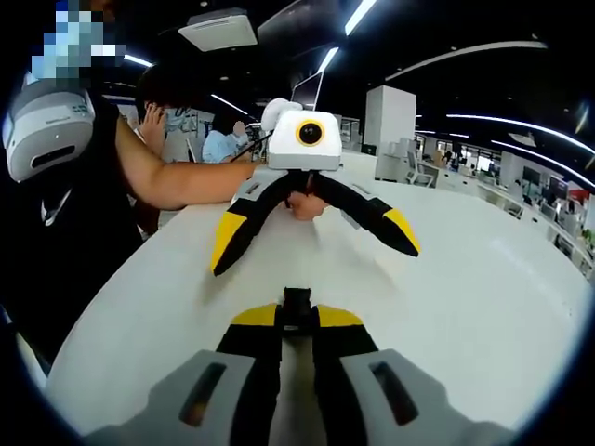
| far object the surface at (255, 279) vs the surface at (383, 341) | the surface at (255, 279) |
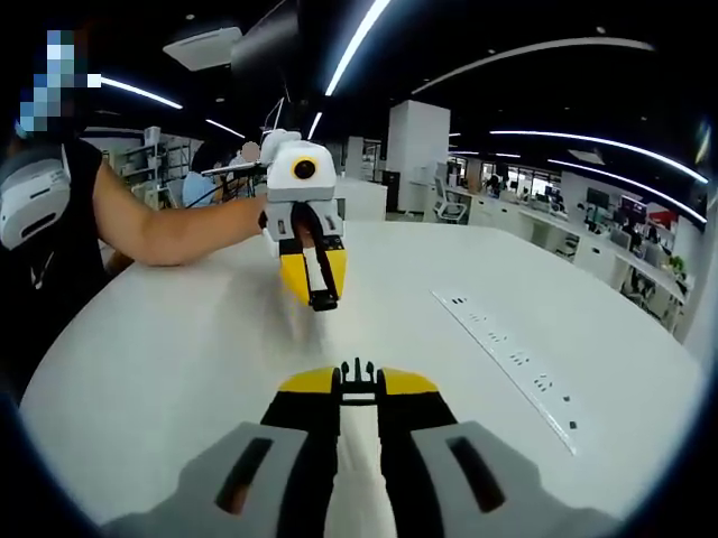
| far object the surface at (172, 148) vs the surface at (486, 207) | the surface at (172, 148) |
